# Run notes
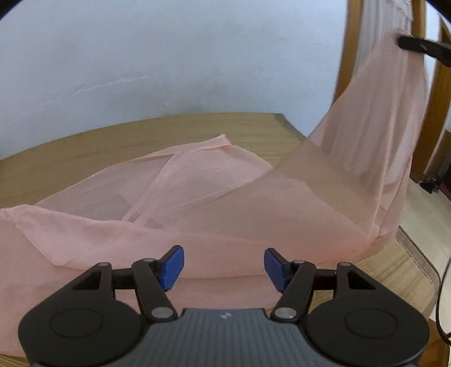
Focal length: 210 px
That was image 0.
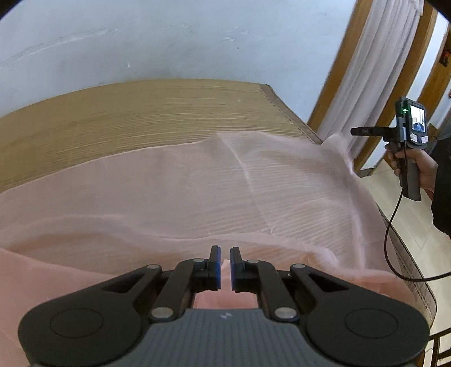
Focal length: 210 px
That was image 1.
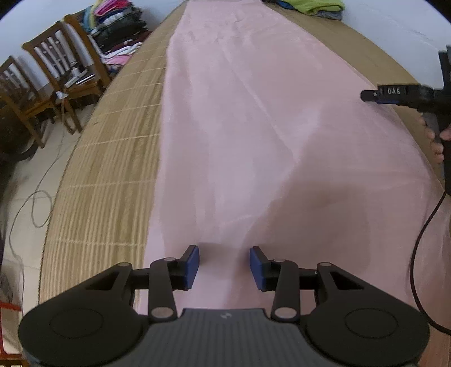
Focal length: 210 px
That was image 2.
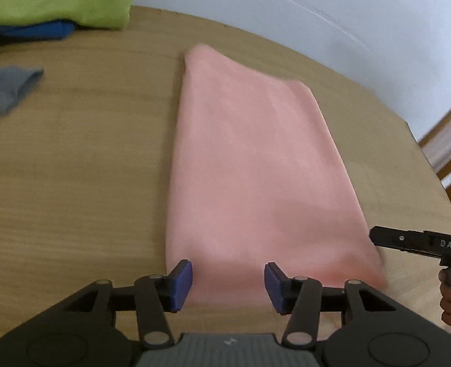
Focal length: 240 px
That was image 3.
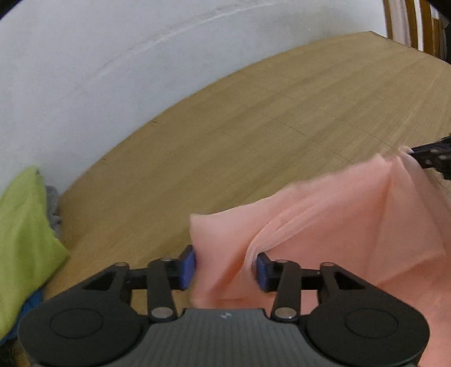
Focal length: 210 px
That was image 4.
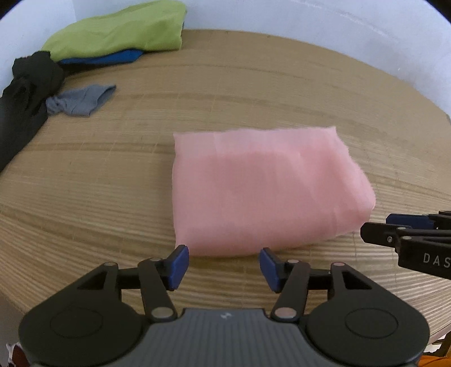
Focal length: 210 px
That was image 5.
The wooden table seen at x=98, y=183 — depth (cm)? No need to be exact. 24
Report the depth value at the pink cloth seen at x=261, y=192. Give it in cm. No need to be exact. 20
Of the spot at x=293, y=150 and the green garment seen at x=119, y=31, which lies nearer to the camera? spot at x=293, y=150
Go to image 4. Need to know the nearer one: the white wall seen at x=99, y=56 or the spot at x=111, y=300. spot at x=111, y=300
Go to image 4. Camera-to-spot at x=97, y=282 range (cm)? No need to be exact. 7
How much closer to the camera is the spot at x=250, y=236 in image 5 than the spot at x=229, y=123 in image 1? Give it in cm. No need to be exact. 25
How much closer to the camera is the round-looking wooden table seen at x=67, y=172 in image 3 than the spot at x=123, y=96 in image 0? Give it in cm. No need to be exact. 47
